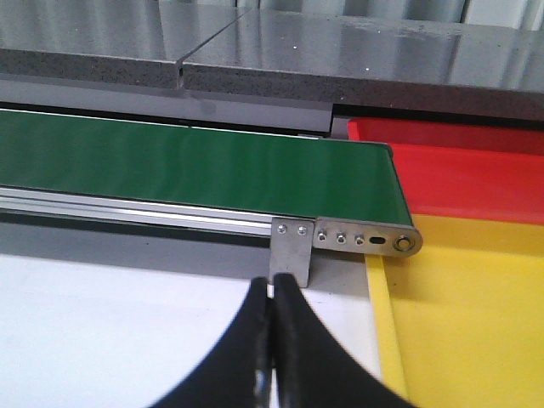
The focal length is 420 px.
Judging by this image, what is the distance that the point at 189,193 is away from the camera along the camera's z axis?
13.53 inches

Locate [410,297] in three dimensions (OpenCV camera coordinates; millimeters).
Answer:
(116, 86, 347)

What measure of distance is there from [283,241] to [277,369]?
0.239 meters

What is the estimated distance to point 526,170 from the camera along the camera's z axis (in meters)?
0.561

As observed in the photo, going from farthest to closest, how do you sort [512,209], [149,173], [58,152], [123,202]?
[512,209] > [58,152] > [149,173] > [123,202]

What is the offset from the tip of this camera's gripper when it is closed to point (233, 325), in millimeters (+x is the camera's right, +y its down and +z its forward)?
(-10, -5, -30)

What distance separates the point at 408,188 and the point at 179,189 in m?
0.291

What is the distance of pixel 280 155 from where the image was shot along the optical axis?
1.360 feet

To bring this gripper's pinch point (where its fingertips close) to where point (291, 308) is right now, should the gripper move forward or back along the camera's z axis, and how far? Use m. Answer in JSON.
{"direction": "back", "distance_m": 0.024}

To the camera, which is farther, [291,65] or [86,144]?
[291,65]

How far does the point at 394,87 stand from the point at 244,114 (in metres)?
0.220

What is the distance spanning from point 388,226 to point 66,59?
529 millimetres

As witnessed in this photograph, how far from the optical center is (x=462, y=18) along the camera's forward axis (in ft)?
3.600

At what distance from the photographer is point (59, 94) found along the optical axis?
655 millimetres

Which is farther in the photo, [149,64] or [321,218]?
[149,64]

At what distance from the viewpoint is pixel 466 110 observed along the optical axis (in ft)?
1.891

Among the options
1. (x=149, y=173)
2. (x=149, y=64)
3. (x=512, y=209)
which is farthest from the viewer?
(x=149, y=64)

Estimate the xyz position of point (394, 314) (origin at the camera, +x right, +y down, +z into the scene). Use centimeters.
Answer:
(9.9, 9.5, 33.1)

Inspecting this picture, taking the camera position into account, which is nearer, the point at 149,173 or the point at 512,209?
the point at 149,173

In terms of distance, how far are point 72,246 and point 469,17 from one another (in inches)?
43.61

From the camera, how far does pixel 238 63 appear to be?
0.610m

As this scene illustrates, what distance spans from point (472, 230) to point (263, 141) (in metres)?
0.223

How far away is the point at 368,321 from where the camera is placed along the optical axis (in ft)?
1.073

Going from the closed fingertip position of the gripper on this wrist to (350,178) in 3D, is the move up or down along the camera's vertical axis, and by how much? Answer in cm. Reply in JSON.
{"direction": "up", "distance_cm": 4.6}

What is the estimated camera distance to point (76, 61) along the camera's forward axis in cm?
60.9

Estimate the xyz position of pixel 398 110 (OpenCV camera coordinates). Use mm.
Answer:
(187, -121, 609)

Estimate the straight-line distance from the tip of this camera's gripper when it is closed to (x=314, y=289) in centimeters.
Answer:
24.5
